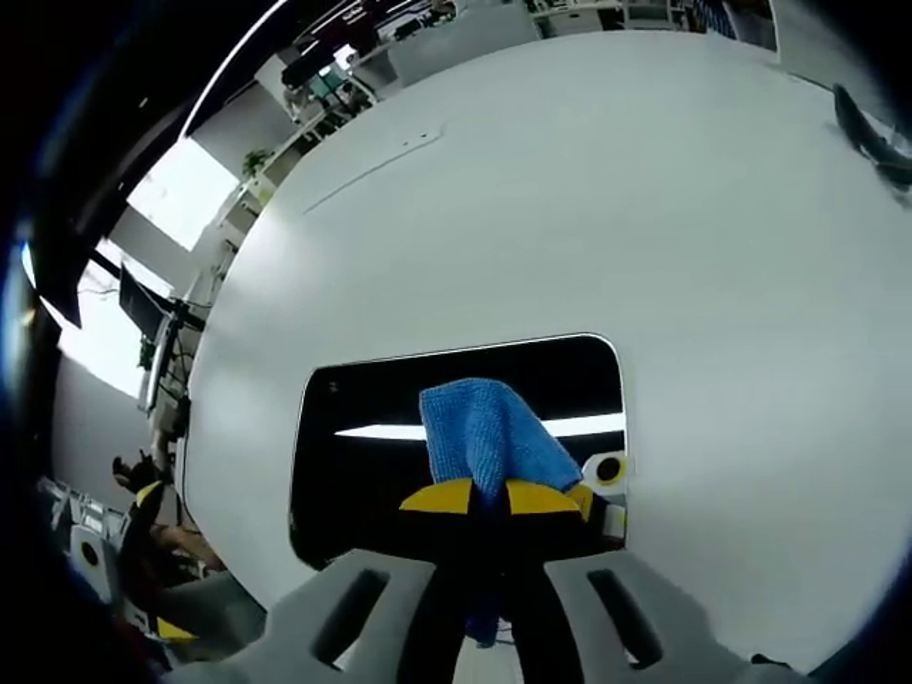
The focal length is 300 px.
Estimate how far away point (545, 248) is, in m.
0.173
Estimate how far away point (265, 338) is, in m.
0.288
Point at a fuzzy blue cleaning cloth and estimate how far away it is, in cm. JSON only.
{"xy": [486, 435], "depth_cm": 10.5}
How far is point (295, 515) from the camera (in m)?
0.169
